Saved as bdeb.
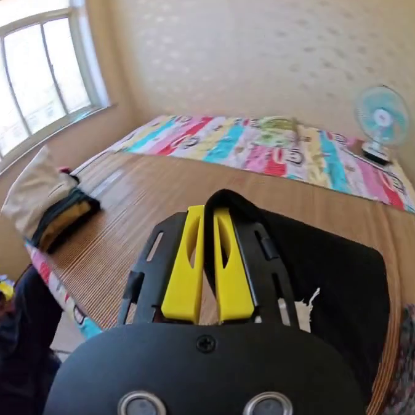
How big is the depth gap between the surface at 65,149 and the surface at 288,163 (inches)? About 15.5 inches
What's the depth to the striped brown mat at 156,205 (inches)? About 24.9 inches
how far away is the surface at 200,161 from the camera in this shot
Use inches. About 33.0 inches
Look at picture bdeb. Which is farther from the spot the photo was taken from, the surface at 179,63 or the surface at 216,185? The surface at 179,63
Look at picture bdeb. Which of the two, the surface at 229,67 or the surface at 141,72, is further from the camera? The surface at 141,72
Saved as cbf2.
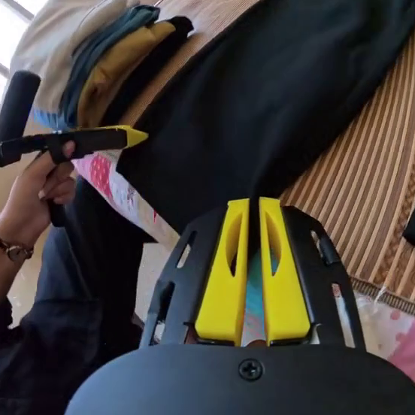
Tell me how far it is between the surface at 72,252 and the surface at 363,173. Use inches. About 18.0 inches
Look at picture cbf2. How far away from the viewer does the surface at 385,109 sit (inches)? About 5.6 inches
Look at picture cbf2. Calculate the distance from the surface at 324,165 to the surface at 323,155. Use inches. About 0.4 inches
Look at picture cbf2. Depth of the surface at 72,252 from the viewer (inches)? About 14.1 inches
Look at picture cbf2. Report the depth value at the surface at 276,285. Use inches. About 2.7 inches
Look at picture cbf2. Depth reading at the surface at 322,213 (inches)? About 6.1 inches
